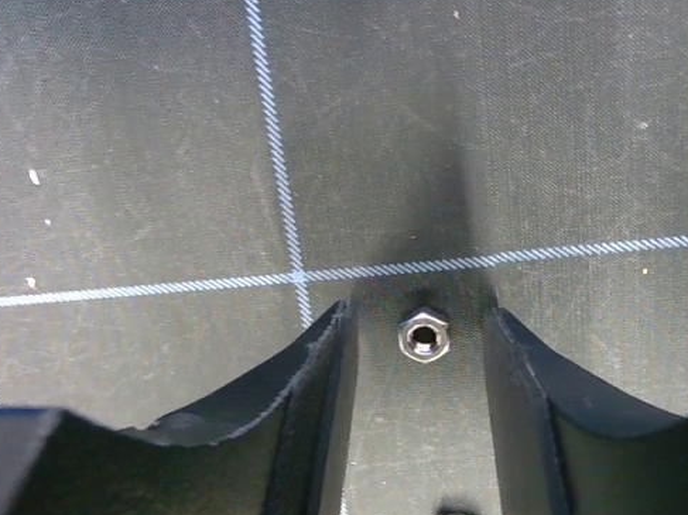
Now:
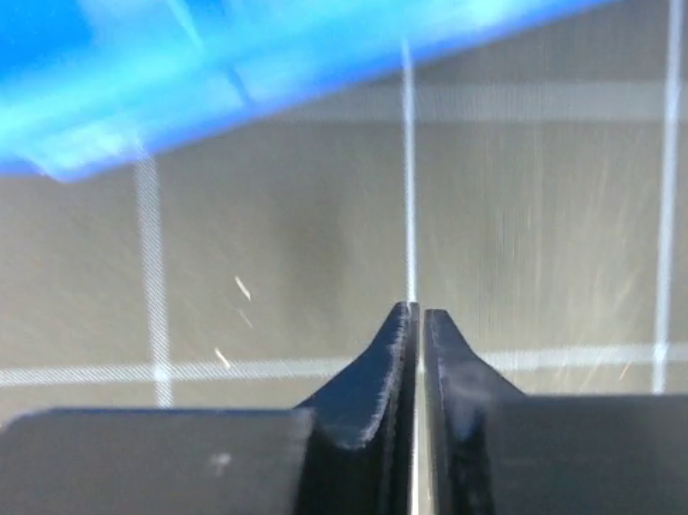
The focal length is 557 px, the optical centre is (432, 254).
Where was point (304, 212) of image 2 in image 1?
[92, 46]
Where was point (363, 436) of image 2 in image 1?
on the gripper
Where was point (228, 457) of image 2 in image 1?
on the gripper
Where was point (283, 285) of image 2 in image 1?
[87, 167]
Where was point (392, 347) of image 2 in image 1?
on the gripper
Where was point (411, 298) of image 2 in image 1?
[280, 172]
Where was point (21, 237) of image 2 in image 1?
out of view
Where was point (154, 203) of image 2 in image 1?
out of view
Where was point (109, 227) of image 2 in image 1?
out of view
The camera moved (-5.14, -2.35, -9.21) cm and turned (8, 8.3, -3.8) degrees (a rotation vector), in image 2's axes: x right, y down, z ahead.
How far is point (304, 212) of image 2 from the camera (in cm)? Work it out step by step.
In image 1: (92, 46)
Lens distortion: small
With the camera's turn undone = (92, 46) rotated by (-8, -8.3, 3.8) degrees = (3, 89)
Parallax in x = 3 − 304 = -301 px
Pixels from centre = 3 − 432 = -429 px
Depth = (focal length × move right − pixels from centre × move ahead) ÷ parallax = (557 × (-5.14) − (-429) × (-9.21)) ÷ (-301) = (-2862.98 − 3951.09) ÷ (-301) = -6814.07 ÷ (-301) = 22.6 cm
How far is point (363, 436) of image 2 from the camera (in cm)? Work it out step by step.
In image 1: it moves with the camera, so can't triangulate
Estimated depth ≈ 6.7 cm
